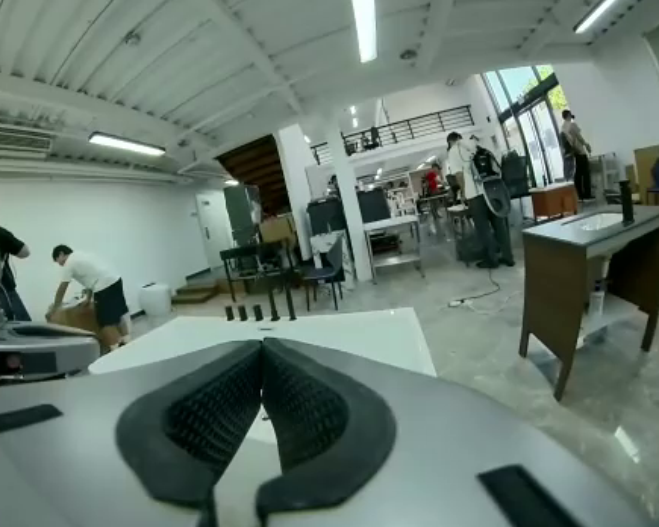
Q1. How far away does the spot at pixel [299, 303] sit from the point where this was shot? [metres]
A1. 2.96

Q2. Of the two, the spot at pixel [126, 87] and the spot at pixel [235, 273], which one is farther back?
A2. spot at pixel [235, 273]

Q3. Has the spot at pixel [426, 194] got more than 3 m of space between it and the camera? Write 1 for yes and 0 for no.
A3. 1

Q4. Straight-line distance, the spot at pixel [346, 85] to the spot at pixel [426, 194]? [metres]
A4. 2.71

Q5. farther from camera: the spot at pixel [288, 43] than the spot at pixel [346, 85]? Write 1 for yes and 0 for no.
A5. 0

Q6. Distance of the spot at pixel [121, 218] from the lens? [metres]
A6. 2.72

